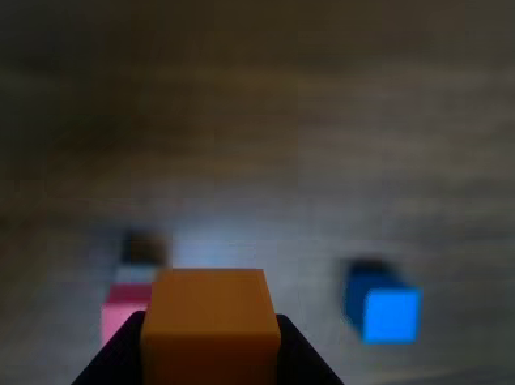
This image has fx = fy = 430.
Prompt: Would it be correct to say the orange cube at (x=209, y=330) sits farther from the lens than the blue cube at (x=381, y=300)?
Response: No

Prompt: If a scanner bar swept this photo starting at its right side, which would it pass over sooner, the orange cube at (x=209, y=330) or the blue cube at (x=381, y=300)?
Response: The blue cube

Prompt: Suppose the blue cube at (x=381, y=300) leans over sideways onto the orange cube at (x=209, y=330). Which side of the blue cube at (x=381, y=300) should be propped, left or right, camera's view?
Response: Left

